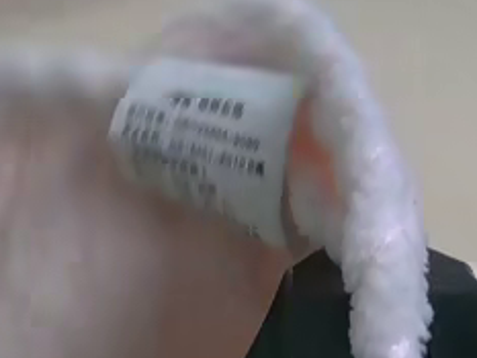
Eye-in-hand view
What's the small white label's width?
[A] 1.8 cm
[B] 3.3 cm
[A] 1.8 cm
